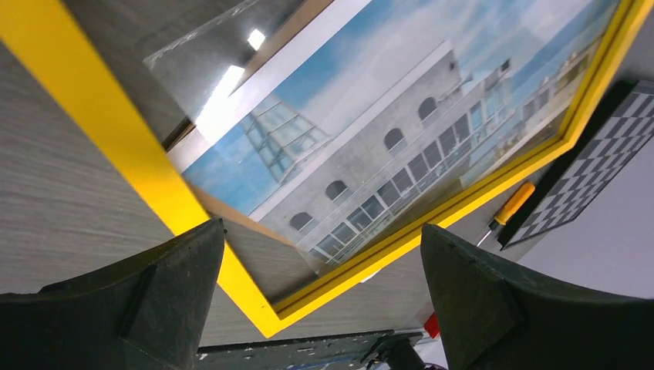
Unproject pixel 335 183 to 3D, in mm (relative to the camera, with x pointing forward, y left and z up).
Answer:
(258, -6, 3)

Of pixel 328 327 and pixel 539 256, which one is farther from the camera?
pixel 539 256

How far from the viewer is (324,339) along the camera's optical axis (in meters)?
0.47

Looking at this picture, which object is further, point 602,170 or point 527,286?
point 602,170

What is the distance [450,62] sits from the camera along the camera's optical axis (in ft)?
0.77

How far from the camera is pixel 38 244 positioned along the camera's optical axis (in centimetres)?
17.2

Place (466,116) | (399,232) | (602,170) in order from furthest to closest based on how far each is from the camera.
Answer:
(602,170) → (399,232) → (466,116)

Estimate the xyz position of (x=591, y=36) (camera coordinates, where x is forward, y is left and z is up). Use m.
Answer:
(0.316, -0.254, 0.144)

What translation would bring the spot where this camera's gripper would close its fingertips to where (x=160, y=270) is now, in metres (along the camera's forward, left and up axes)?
(-0.057, 0.044, -0.005)

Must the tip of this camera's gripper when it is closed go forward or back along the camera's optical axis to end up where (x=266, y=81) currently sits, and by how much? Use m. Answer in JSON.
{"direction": "forward", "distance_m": 0.028}

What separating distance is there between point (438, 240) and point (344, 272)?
0.23 metres

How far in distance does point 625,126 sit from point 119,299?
0.66m

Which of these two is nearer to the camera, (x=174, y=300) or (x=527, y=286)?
(x=527, y=286)

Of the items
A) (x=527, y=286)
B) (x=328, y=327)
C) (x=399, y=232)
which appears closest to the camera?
(x=527, y=286)

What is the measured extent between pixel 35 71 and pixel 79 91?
1.3 centimetres

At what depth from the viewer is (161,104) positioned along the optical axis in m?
0.16

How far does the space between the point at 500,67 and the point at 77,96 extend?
283mm

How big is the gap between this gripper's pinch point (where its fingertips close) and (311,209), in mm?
114

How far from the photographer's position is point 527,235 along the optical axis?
612 millimetres

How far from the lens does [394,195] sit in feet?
1.02

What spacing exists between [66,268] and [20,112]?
98 mm

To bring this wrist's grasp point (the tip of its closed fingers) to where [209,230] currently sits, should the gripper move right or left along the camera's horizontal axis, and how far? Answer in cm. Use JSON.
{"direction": "left", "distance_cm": 4.4}

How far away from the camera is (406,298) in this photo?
0.53 metres

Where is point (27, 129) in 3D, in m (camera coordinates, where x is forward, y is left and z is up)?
(0.138, 0.126, 0.024)

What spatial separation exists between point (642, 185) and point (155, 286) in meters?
1.00

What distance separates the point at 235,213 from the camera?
226mm

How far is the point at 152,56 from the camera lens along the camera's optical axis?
145 millimetres
